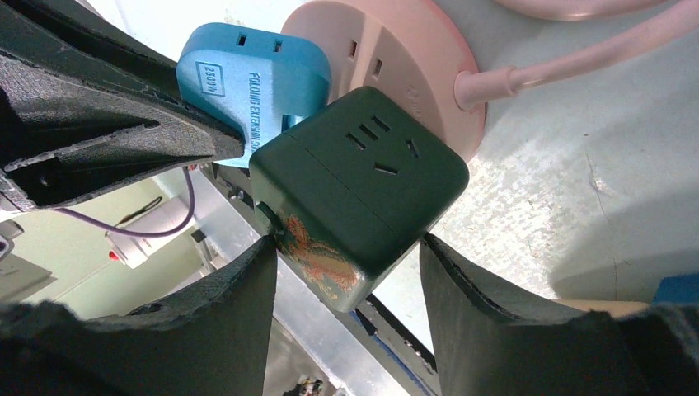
Relative to the dark green box-shaped adapter located at <358, 177>, where is the blue folding extension socket located at <253, 73> along the camera's left/right, up/down and forward/back axes? In inches, please. Use signs: + is right and up and forward.

(-1.6, 1.6, 0.7)

The blue folding extension socket: which way does the plug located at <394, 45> have to move to get there, right or left?

left

Assuming the plug stays put, should the dark green box-shaped adapter be carried down or up in the picture to reach it?

up

Is the dark green box-shaped adapter less than 5 in in width?

Yes.

